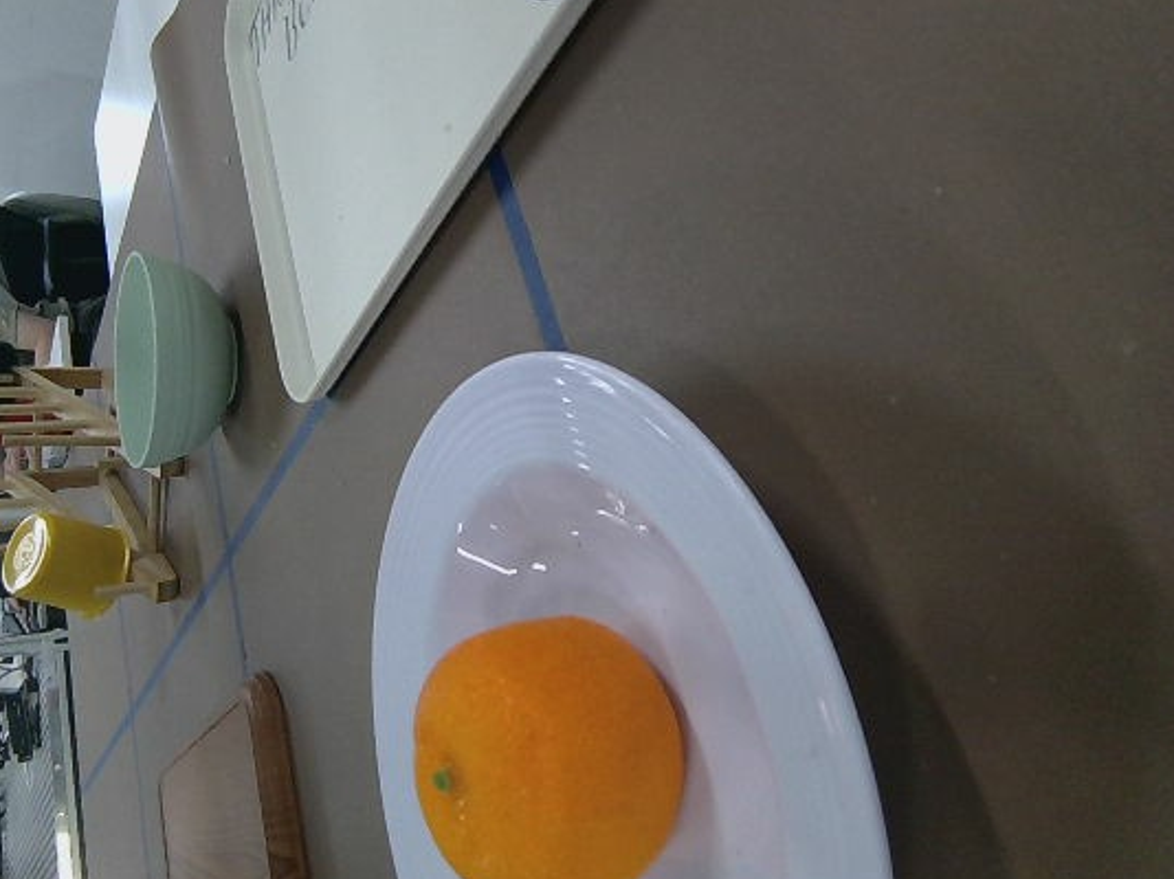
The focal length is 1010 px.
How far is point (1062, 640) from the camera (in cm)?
18.0
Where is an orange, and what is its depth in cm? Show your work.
Position in the image: (546, 728)
Edges: (419, 788), (682, 744)
Apparent size = √((682 - 419)² + (788 - 744)²) = 267 px
Physical size ≈ 6.6 cm
Distance = focal length · physical size / apparent size = 1010 · 6.6 / 267 = 25.0 cm
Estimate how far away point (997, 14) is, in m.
0.190
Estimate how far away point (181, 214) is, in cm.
74.5
